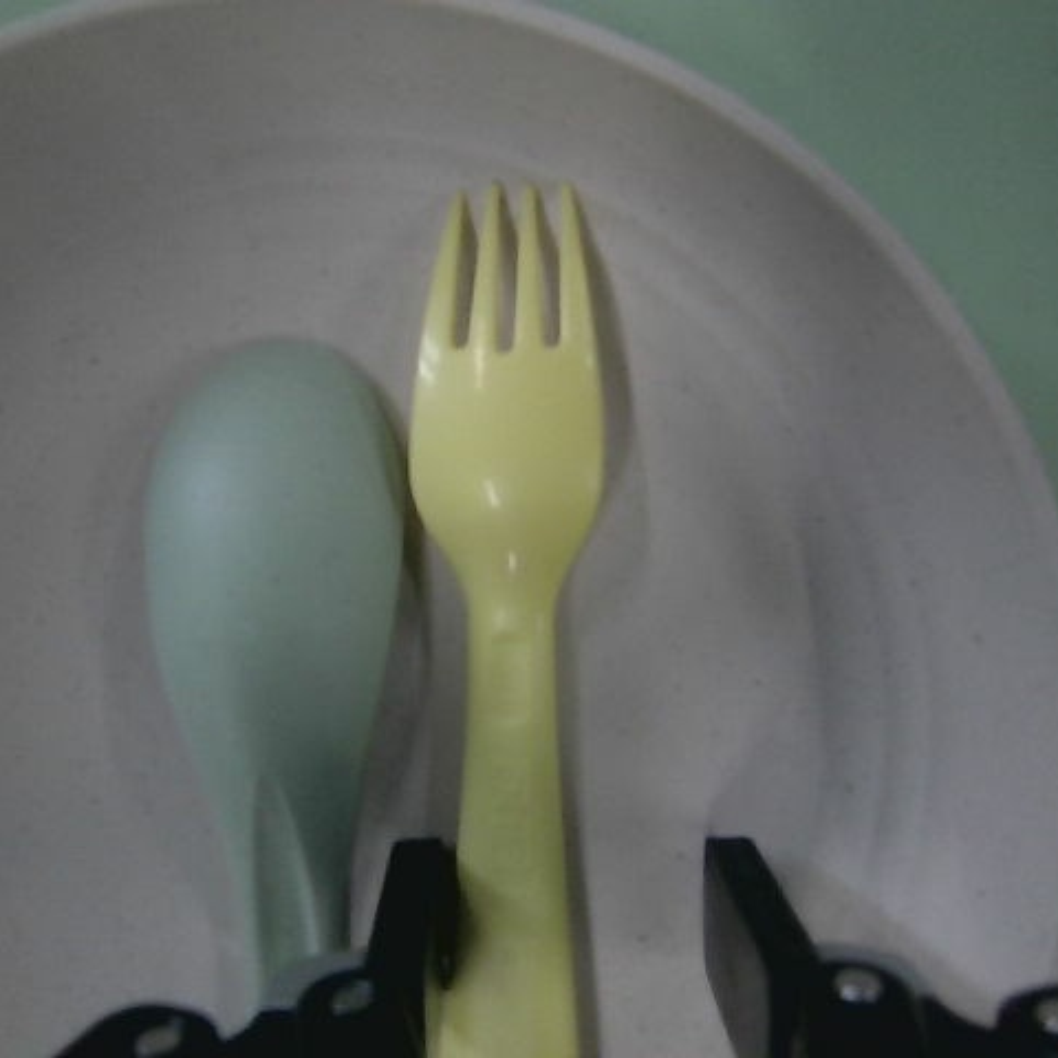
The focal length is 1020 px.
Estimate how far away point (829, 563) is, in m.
0.153
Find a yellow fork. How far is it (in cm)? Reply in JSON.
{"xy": [510, 439], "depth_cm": 14.3}
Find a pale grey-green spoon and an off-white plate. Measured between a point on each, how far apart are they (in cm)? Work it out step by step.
Pale grey-green spoon: pixel (272, 571), depth ≈ 14.1 cm
Off-white plate: pixel (889, 554), depth ≈ 15.0 cm
Difference across the image ≈ 8.8 cm
Depth difference = 15.0 - 14.1 = 0.9 cm
Distance = √(difference across the image² + depth difference²) = √(8.8² + 0.9²) = 8.8 cm
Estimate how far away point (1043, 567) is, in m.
0.134
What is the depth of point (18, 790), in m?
0.153
